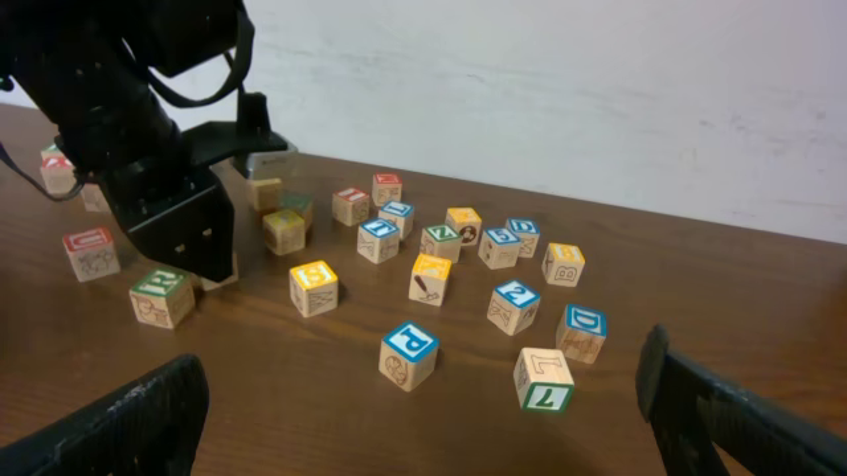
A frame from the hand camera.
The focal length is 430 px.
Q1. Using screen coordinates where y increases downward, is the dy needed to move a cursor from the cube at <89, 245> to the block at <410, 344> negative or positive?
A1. positive

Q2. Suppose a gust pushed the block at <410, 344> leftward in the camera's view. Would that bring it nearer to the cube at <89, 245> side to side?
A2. yes

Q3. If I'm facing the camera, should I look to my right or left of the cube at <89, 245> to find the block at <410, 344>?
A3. left

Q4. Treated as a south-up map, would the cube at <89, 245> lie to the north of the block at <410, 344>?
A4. no

